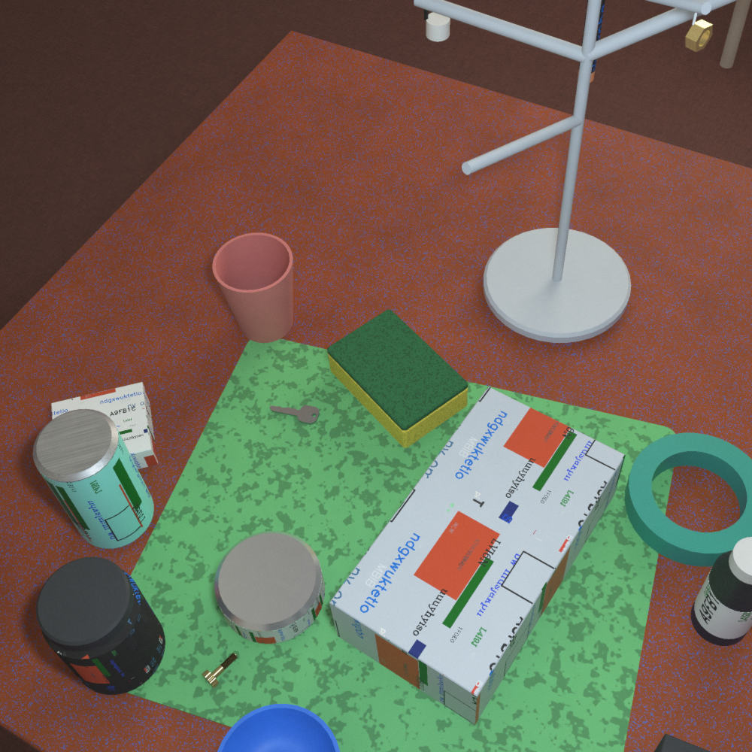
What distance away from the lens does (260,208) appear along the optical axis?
1.063m

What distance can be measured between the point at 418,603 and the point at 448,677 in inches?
2.30

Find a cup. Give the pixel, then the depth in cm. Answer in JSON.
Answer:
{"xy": [256, 271], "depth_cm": 94.8}

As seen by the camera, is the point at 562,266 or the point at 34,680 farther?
the point at 562,266

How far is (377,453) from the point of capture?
2.857ft

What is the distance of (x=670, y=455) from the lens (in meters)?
0.825

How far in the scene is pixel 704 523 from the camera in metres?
0.814

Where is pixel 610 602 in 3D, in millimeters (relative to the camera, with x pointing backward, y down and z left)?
(-777, 180, -186)

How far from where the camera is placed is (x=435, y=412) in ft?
2.822

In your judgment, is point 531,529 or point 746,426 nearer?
point 531,529

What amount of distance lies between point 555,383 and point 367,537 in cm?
23.0

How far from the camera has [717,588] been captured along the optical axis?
69.8 cm

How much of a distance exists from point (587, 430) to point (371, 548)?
0.245 m

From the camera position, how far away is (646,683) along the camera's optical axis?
739 millimetres

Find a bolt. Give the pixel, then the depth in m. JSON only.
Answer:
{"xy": [218, 671], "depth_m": 0.753}

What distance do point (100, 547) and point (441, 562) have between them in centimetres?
29.7

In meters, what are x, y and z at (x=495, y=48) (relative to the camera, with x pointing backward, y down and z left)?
(-2.214, -0.740, -0.269)

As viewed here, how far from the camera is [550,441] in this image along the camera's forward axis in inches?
31.04
